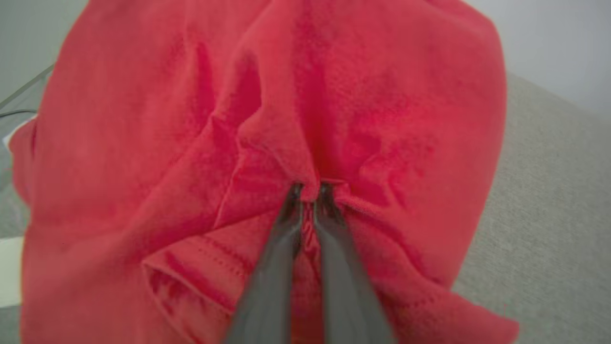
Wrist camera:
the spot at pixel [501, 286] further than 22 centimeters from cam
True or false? false
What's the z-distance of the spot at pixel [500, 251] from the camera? From the lens, the spot at pixel [500, 251] is about 13.0 centimeters away.
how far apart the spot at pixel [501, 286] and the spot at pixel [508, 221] The vector from the spot at pixel [501, 286] to the spot at pixel [508, 221] has a length of 4.1 centimeters.
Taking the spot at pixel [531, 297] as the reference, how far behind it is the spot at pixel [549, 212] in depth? With the spot at pixel [531, 297] set to zero depth, the spot at pixel [549, 212] sits at 2.5 centimeters.
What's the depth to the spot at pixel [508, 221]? Along the camera's viewing axis, the spot at pixel [508, 221] is 14.0 centimeters out.
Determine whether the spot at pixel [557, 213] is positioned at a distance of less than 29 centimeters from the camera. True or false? true
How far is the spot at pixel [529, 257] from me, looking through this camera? The distance from the camera to the spot at pixel [529, 257] is 13.1 centimeters.
